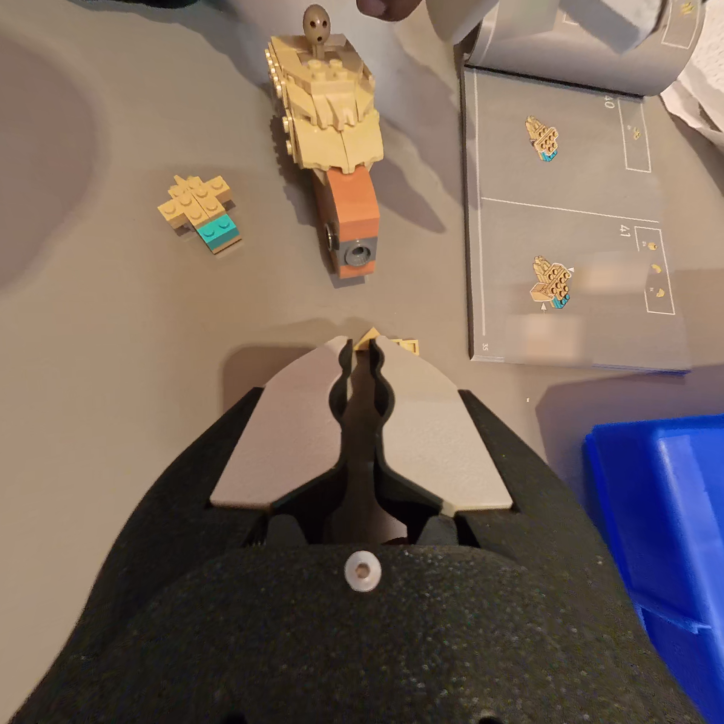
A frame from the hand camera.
Operator: Which is the more distant of pixel (514, 276) and pixel (632, 457)? Answer in a sentence.
Robot: Pixel (514, 276) is further away.
Operator: distance from pixel (106, 83) to pixel (276, 298)? In centimetres, please. Answer in a sentence.
Robot: I get 15.1 cm.
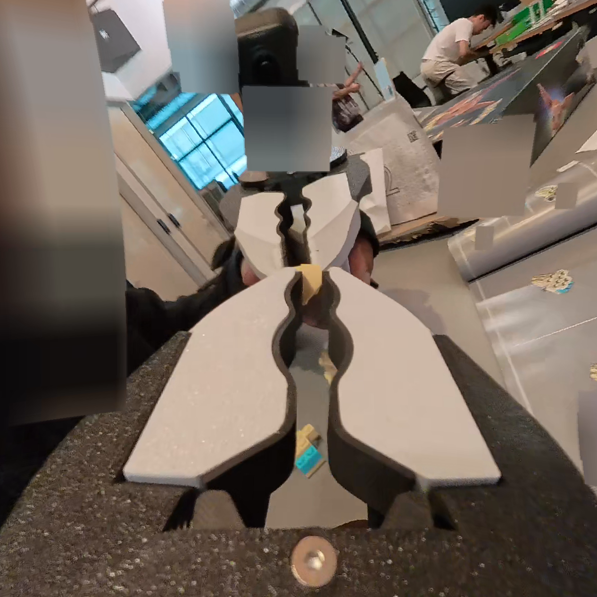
Operator: Which is the more distant of pixel (464, 412) and pixel (513, 69)? Answer in a sentence.
Robot: Pixel (513, 69) is further away.
Operator: distance from pixel (450, 367) to pixel (525, 67)? In centimetres, please. Answer in a sentence.
Robot: I get 59.1 cm.
